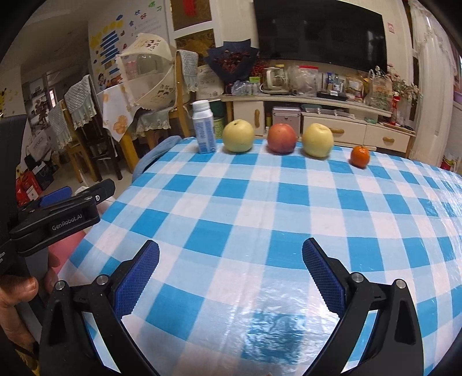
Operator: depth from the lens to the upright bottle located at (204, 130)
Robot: 0.41 m
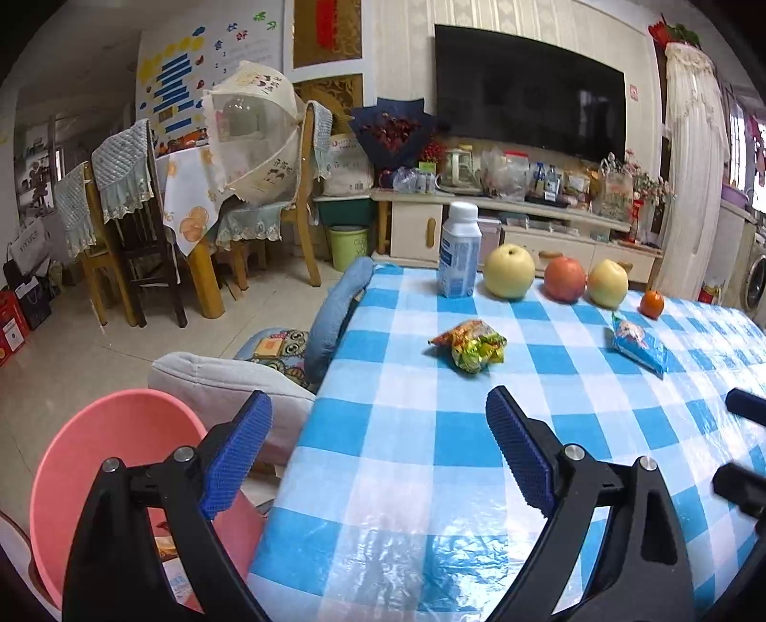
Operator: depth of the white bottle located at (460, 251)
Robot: 0.39 m
